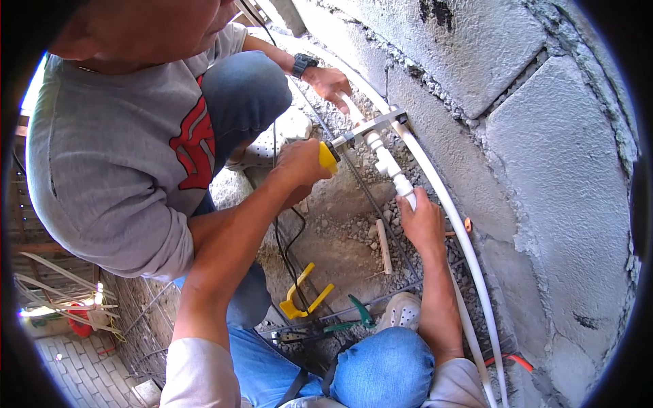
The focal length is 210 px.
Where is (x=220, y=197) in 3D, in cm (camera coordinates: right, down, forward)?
(-39.4, -4.3, 69.4)

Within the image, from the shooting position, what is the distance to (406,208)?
1.290ft

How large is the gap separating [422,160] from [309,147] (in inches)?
10.05

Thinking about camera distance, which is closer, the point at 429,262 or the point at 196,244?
the point at 196,244

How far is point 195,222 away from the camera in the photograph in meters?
0.31

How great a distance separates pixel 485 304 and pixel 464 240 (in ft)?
0.66

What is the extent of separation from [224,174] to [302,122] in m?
0.36

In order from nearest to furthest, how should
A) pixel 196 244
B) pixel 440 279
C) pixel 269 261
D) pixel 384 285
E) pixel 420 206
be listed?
pixel 196 244
pixel 440 279
pixel 420 206
pixel 384 285
pixel 269 261

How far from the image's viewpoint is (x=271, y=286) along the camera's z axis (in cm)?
64.1

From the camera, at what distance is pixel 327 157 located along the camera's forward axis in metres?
0.41

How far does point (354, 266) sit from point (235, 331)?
1.204 feet

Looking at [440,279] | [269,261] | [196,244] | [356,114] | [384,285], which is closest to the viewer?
[196,244]

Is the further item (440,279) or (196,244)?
(440,279)

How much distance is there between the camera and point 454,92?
212 millimetres

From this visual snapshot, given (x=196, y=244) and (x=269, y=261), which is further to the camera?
(x=269, y=261)

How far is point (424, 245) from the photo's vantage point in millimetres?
341

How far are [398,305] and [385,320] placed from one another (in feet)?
0.22

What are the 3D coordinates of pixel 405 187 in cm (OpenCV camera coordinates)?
(15.7, -4.3, 40.3)

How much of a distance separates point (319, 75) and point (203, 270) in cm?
42.8

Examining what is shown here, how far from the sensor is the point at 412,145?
0.43 m

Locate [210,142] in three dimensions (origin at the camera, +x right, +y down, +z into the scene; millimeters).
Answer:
(-190, -107, 288)

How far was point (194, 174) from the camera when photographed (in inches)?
12.36

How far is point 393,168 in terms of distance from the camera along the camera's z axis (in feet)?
1.33
